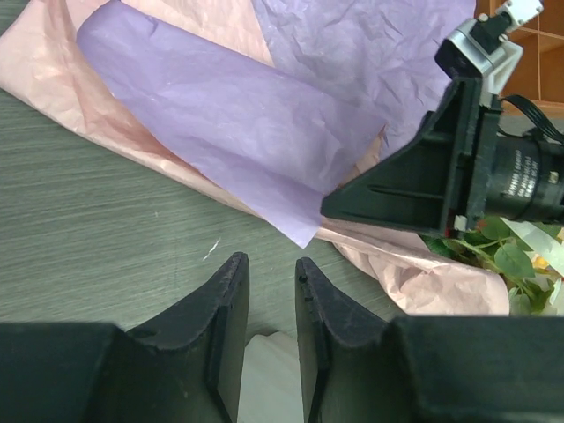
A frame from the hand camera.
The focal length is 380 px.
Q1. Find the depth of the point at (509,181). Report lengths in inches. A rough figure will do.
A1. 10 in

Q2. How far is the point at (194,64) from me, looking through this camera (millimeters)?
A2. 286 mm

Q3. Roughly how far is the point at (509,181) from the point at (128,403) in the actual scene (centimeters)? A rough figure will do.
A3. 26 cm

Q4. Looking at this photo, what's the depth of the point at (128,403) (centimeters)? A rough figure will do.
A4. 4 cm

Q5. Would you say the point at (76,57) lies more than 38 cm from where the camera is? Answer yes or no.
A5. no

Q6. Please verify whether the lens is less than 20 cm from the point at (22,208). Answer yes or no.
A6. no

